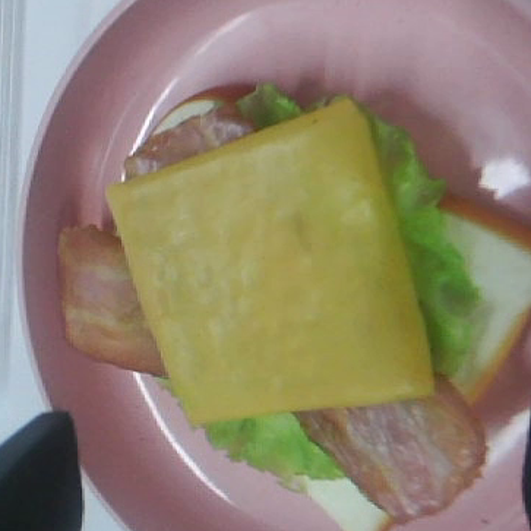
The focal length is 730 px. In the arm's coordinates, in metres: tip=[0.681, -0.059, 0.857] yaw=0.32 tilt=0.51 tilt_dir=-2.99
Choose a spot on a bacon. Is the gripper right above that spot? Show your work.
Bacon: pixel (410, 454)
Spot straight below the gripper: (435, 303)
Error right in the picture ≈ -0.002 m
Error up in the picture ≈ -0.040 m
Picture right, in the arm's axes = (cos(yaw), sin(yaw)) = (cos(0.32), sin(0.32)) = (0.949, 0.315)
Picture up, in the arm's axes = (-sin(yaw), cos(yaw)) = (-0.315, 0.949)
Move = error right × picture right + error up × picture up = -0.002 × (0.949, 0.315) + (-0.040) × (-0.315, 0.949) = (0.011, -0.039) m
Goal = tip + move = (0.681, -0.059) + (0.011, -0.039) = (0.692, -0.098) m
Distance to move = √(0.011² + (-0.039)²) = 0.041 m
Lined up (within 0.02 m)? 0.041 ≥ 0.02, so no
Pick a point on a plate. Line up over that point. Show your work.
Plate: pixel (397, 25)
Spot straight below the gripper: (435, 303)
Error right in the picture ≈ -0.023 m
Error up in the picture ≈ 0.071 m
Picture right, in the arm's axes = (cos(yaw), sin(yaw)) = (cos(0.32), sin(0.32)) = (0.949, 0.315)
Picture up, in the arm's axes = (-sin(yaw), cos(yaw)) = (-0.315, 0.949)
Move = error right × picture right + error up × picture up = -0.023 × (0.949, 0.315) + 0.071 × (-0.315, 0.949) = (-0.044, 0.060) m
Goal = tip + move = (0.681, -0.059) + (-0.044, 0.060) = (0.637, 0.001) m
Distance to move = √((-0.044)² + 0.060²) = 0.074 m
Already lined up (within 0.02 m)? 0.074 ≥ 0.02, so no
